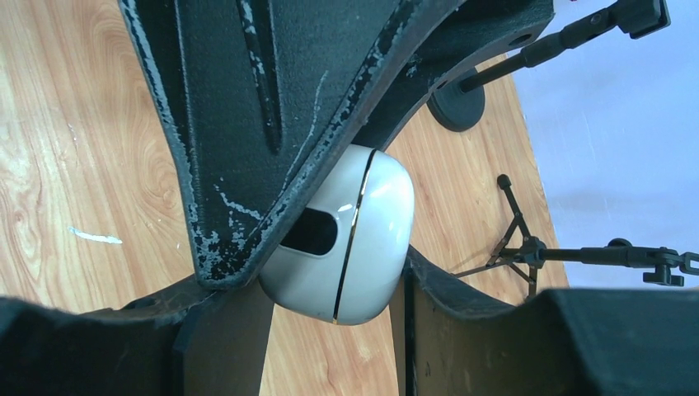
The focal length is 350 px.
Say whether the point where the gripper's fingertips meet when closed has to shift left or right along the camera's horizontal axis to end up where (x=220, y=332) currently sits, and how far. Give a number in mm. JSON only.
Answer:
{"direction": "left", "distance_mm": 22}

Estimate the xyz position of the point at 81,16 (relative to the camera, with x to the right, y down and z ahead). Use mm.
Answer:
(-201, -137, 267)

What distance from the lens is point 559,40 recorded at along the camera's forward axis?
14.09 inches

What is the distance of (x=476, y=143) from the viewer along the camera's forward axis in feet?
1.654

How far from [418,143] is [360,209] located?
36.2cm

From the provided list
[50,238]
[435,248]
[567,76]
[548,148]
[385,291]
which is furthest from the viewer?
[548,148]

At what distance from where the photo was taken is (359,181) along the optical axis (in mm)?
97

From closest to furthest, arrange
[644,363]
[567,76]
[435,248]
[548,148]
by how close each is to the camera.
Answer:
[644,363], [435,248], [567,76], [548,148]

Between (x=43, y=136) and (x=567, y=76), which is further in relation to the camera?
(x=567, y=76)

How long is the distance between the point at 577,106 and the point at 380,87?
0.565m

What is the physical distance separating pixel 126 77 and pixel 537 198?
1.884ft

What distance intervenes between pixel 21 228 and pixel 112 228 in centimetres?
5.1

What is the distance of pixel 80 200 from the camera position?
25.3cm

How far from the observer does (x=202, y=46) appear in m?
0.069

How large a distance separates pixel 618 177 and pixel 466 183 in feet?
0.731

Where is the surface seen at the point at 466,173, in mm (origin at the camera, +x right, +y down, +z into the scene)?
(166, -31, 485)

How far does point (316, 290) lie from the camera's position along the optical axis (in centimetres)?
9.8

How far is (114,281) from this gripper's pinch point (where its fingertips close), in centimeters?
20.3

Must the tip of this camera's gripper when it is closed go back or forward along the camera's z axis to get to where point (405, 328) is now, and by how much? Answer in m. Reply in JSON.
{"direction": "back", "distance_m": 0.058}

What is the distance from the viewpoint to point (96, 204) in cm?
25.8

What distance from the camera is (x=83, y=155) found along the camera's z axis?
257mm

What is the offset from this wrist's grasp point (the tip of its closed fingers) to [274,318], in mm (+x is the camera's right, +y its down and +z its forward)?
(-59, 93, 170)

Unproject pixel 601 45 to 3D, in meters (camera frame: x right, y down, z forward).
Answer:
(0.344, -0.202, 0.471)

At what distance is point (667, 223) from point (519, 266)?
196mm

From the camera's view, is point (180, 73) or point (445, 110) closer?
point (180, 73)

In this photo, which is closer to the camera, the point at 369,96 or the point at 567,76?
the point at 369,96

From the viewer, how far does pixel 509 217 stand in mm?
526
